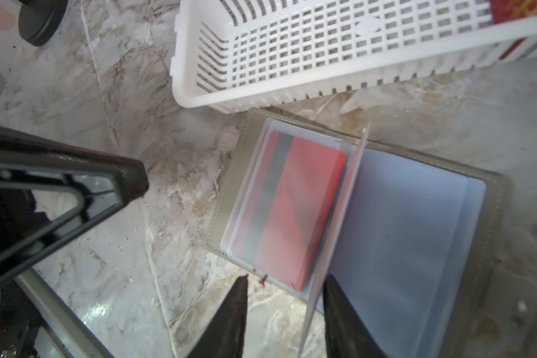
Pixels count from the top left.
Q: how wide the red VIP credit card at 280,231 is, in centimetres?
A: 5.5
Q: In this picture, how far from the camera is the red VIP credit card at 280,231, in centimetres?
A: 14.1
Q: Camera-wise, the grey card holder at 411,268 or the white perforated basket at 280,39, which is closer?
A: grey card holder
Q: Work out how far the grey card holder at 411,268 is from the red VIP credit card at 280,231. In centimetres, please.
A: 7.8
